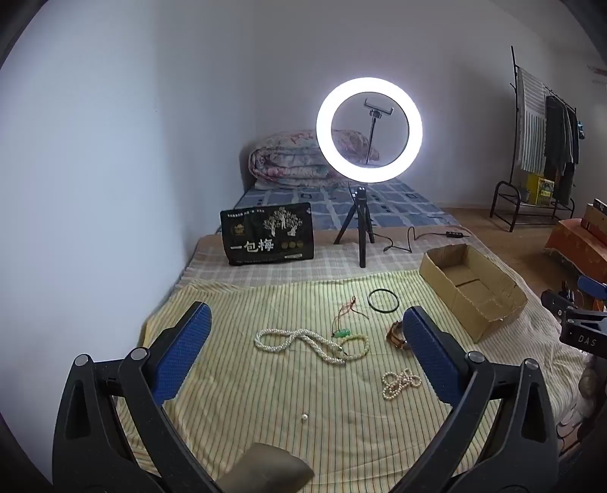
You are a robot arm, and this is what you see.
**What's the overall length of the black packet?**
Around 235mm.

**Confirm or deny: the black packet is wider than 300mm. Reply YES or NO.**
NO.

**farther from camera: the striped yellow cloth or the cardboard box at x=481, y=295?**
The cardboard box.

